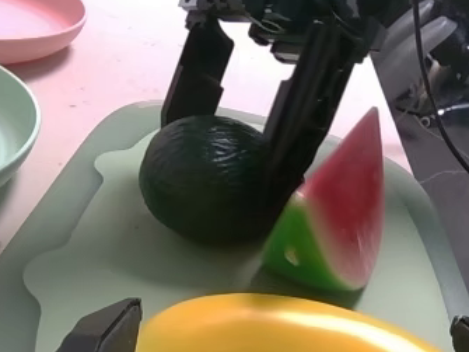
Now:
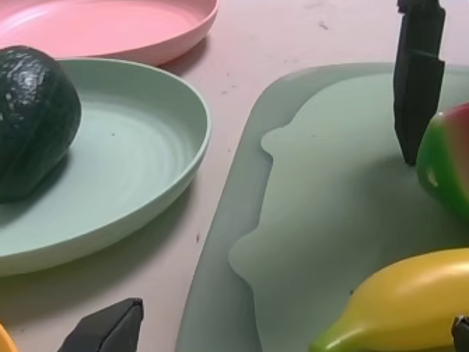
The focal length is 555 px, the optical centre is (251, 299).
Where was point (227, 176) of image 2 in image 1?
[49, 187]
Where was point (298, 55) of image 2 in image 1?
[159, 86]
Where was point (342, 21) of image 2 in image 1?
hidden
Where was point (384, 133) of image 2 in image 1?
hidden
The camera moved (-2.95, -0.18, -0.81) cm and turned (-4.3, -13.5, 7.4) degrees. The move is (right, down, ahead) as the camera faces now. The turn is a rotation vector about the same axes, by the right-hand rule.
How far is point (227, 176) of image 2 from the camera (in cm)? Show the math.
Match in image 1: (49, 187)
Lens distortion: small
With the camera's turn undone = (49, 187) rotated by (4.3, 13.5, -7.4) degrees = (171, 168)
Shift in x = 171 − 227 = -56 px
Pixels from centre = 171 − 251 = -80 px
Depth = (focal length × move right − pixels from centre × move ahead) ÷ shift = (555 × (-2.95) − (-80) × (-0.81)) ÷ (-56) = (-1637.25 − 64.8) ÷ (-56) = -1702.05 ÷ (-56) = 30.4 cm
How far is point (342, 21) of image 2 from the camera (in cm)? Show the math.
Match in image 1: hidden, so can't triangulate
Depth by eye ≈ 45.0 cm
